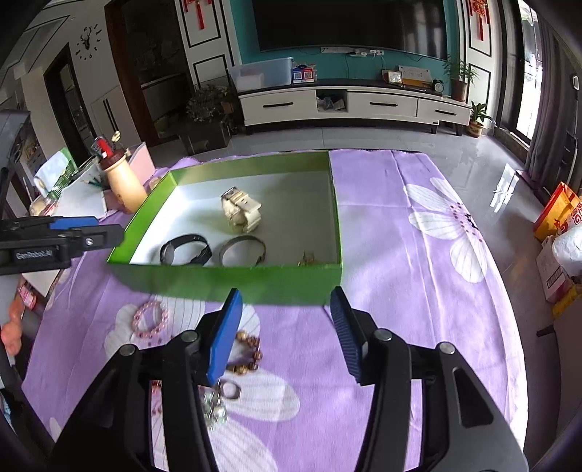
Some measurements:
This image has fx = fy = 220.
Input: What's the distance from my viewpoint to the spot at <190, 145> (meters)? Leave out the unit.
Output: 1.60
Input: Please verify whether the lens is less than 0.08 m from the spot at <331, 349>.
Output: No.
Input: How far into the scene is the spot at <420, 144>, counting from the camera (meters)? Leave out the unit.
Output: 1.38
Input: What's the extra depth of the spot at <407, 105> beyond the spot at <96, 240> (meters)? Leave out the unit.
Output: 1.25
Input: The spot at <403, 129> or the spot at <142, 210>: which one is nearer the camera?
Output: spot at <142, 210>
Input: So how far is the spot at <96, 240> from the spot at <190, 145> (meters)? Leave out the unit.
Output: 1.77
Input: Any idea how far the spot at <331, 349> is from the spot at <420, 144> (meters)? Leave out the unit.
Output: 1.73
Input: How far is the spot at <407, 105> to the spot at <142, 210> (meters)? Leave out the unit.
Output: 1.90
